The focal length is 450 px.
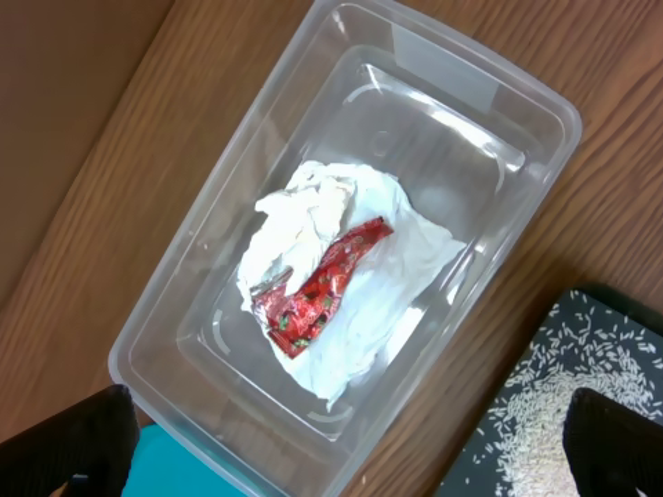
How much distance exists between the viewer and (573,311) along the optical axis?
0.33 metres

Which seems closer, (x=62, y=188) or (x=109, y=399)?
(x=109, y=399)

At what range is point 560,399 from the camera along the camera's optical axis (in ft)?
1.11

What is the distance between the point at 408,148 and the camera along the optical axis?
37.2cm

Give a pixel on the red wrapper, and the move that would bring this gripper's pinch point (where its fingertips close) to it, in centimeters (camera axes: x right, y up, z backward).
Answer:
(323, 276), offset (-0.9, 1.2, -26.1)

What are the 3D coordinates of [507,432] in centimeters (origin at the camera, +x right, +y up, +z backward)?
(14.0, -14.6, -34.9)

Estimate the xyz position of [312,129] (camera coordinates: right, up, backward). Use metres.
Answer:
(-0.016, 0.103, -0.388)

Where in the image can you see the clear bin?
(187, 344)

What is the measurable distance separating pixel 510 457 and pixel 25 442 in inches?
14.37

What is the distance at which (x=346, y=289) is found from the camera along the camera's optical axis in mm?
368

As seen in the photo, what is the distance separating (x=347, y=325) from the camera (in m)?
0.38

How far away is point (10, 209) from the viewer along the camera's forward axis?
0.41 metres

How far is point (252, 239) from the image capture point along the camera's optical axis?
0.39m

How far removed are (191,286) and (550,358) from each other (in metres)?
0.30

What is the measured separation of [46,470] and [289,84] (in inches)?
10.97

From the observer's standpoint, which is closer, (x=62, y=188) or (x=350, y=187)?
(x=350, y=187)

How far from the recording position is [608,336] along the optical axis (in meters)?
0.33

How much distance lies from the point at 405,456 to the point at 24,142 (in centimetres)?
41.9

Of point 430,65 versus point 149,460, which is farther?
point 149,460
